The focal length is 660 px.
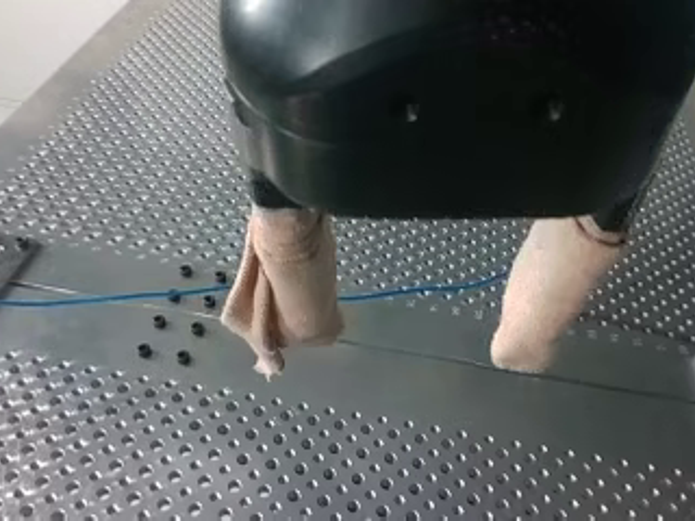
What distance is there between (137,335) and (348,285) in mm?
178

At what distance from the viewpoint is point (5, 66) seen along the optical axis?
1.85m

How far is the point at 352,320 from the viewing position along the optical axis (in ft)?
1.82

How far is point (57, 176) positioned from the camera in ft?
2.18

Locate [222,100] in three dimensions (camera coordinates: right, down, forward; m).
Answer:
(-0.146, -0.187, 0.791)

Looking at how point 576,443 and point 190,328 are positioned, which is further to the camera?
point 190,328

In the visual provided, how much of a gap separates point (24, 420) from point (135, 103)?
0.42m

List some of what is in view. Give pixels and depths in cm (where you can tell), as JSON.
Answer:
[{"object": "cable", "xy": [83, 300]}, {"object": "desk", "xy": [409, 456], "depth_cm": 46.4}, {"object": "table", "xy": [355, 456], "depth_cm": 46.1}]

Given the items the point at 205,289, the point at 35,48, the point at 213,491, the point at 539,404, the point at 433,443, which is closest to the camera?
the point at 213,491

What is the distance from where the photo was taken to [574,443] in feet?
1.58

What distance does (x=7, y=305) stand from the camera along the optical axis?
1.775 ft

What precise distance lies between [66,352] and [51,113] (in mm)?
337

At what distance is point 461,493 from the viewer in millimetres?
446

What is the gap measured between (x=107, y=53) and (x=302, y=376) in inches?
21.57

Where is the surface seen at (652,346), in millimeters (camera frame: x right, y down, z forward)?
(264, 74, 556)

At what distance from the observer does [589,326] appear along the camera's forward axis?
56.8 cm

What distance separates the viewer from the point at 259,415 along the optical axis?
1.593ft

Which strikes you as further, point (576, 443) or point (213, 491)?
point (576, 443)
